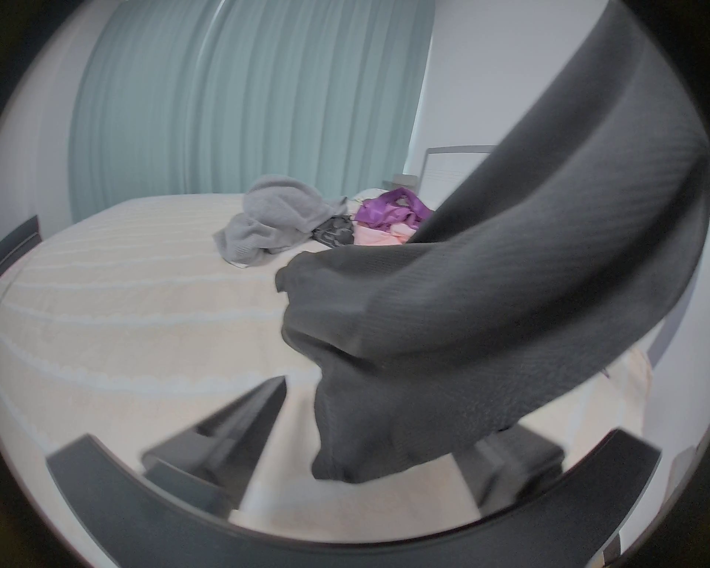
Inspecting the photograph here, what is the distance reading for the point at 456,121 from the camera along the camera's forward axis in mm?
831

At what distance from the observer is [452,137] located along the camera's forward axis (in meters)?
0.888

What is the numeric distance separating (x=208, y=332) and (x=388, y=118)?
5.684ft

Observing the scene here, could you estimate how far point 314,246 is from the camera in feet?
1.187

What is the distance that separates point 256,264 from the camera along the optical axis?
265 millimetres

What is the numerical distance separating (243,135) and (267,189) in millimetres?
1247

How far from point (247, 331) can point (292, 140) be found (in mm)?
1454

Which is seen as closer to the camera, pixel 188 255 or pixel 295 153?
pixel 188 255

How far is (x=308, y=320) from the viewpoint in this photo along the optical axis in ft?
0.435

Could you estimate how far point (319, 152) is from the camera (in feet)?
3.961

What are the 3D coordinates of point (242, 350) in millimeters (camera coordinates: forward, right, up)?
(141, -94, -55)

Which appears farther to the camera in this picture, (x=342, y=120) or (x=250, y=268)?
(x=342, y=120)

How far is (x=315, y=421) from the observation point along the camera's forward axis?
0.348 ft

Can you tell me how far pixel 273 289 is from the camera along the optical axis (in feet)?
0.729

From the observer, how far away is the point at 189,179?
1.013 meters

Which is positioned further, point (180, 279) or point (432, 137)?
point (432, 137)

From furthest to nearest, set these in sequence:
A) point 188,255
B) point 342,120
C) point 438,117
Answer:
point 342,120 > point 438,117 > point 188,255

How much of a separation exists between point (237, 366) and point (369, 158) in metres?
1.636

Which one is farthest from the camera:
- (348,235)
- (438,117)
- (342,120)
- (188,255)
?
(342,120)

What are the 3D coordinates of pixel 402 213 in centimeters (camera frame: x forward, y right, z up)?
(33.1, 8.7, 12.8)

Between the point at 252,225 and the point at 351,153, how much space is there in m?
1.380

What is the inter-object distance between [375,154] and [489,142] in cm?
91.2

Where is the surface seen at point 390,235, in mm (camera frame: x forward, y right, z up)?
(336, 64, 87)
